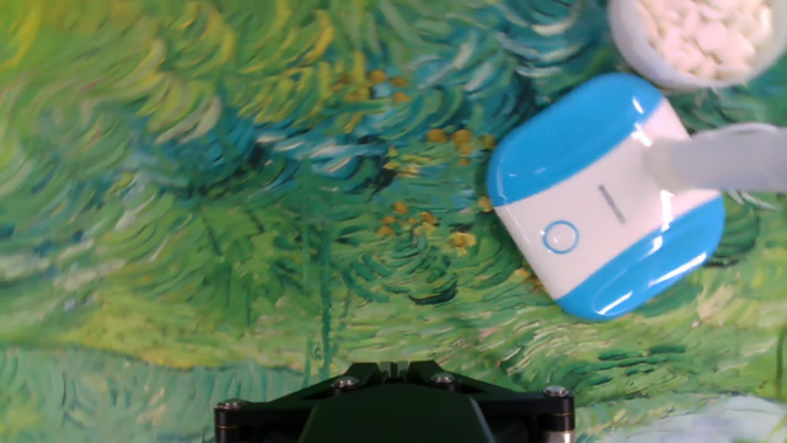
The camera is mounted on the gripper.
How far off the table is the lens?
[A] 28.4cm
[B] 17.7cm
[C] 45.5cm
[C]
